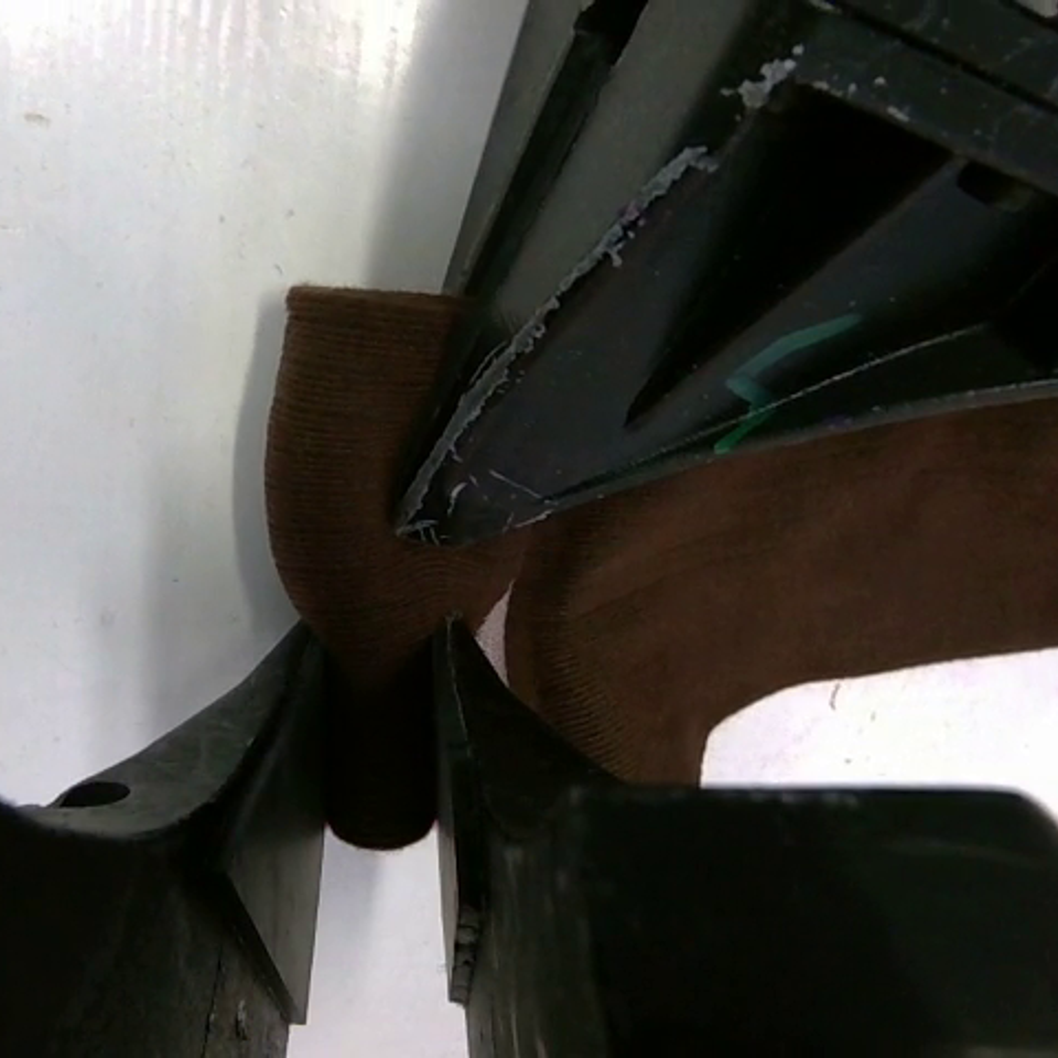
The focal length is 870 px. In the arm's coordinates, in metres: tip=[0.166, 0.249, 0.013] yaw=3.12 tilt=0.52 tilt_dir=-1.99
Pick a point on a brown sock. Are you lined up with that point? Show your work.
Brown sock: at (362, 353)
Spot straight below the gripper: (381, 632)
Error right in the picture ≈ -0.004 m
Error up in the picture ≈ 0.050 m
Picture right, in the arm's axes = (cos(yaw), sin(yaw)) = (cos(3.12), sin(3.12)) = (-1.000, 0.022)
Picture up, in the arm's axes = (-sin(yaw), cos(yaw)) = (-0.022, -1.000)
Move = error right × picture right + error up × picture up = -0.004 × (-1.000, 0.022) + 0.050 × (-0.022, -1.000) = (0.003, -0.050) m
Target = tip + move = (0.166, 0.249) + (0.003, -0.050) = (0.169, 0.199) m
Length of the move = √(0.003² + (-0.050)²) = 0.050 m
Lined up (within 0.02 m)? 0.050 ≥ 0.02, so no
